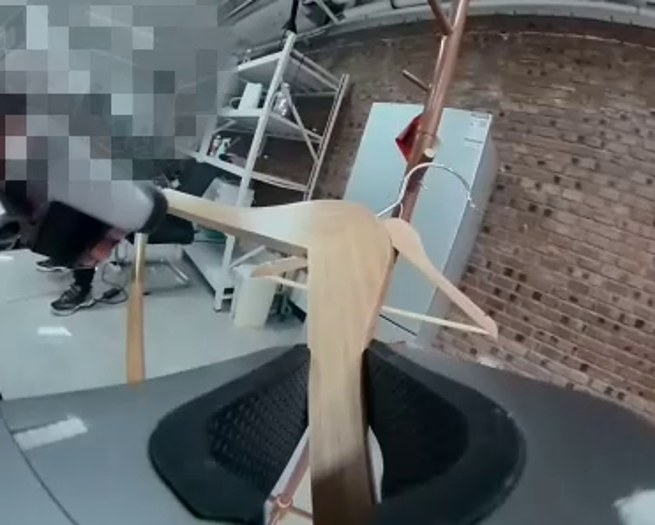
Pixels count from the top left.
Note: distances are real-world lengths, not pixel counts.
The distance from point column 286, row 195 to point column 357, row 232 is 233 centimetres.
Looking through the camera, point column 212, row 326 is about 174 centimetres away.
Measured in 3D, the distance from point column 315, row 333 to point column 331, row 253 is 4 centimetres.
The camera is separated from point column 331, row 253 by 12 centimetres.
